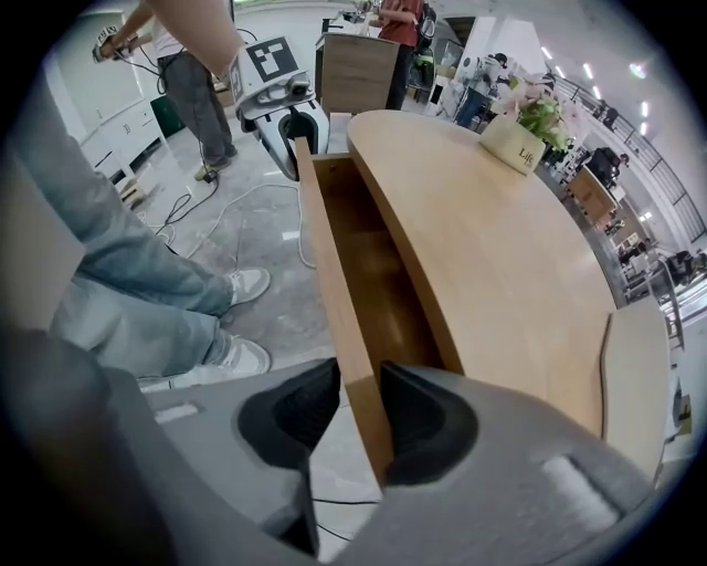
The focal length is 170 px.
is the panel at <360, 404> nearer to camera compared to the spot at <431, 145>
yep
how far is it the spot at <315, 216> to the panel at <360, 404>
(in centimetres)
approx. 13.0 cm
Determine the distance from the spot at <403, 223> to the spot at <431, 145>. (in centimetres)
approx. 16.6 cm
